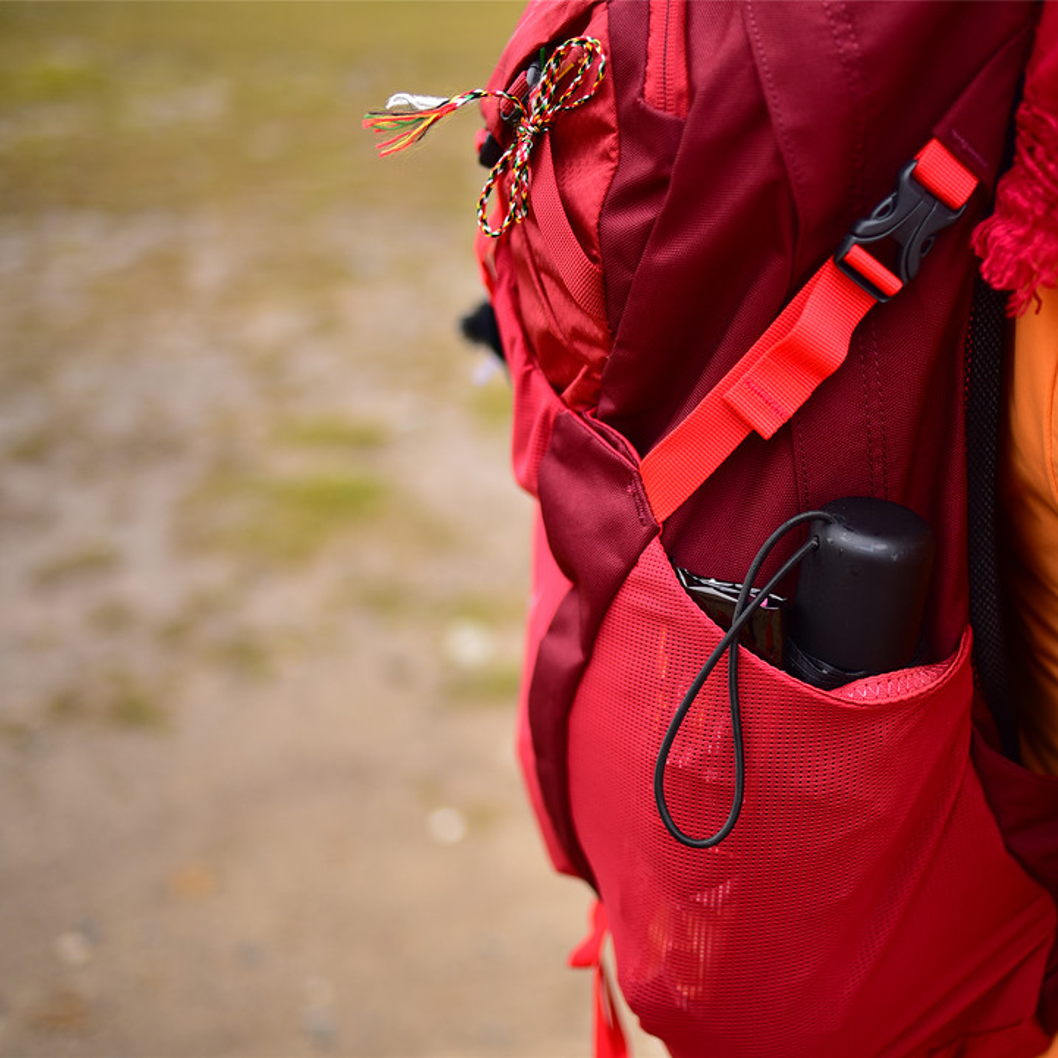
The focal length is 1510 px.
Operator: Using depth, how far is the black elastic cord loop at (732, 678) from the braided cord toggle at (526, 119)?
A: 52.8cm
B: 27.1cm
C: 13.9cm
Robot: B
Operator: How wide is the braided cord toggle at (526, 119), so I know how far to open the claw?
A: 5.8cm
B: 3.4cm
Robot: A
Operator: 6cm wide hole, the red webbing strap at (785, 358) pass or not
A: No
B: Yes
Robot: B
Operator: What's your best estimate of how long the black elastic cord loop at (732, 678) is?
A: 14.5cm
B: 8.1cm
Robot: A
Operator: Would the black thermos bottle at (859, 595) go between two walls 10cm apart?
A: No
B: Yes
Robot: B
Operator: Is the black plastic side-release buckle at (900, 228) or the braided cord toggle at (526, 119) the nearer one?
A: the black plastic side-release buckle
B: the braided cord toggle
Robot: A
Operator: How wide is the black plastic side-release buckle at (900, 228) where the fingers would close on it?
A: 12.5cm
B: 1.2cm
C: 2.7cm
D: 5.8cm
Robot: C
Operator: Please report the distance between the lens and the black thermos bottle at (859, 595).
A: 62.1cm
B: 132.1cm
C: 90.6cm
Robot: A
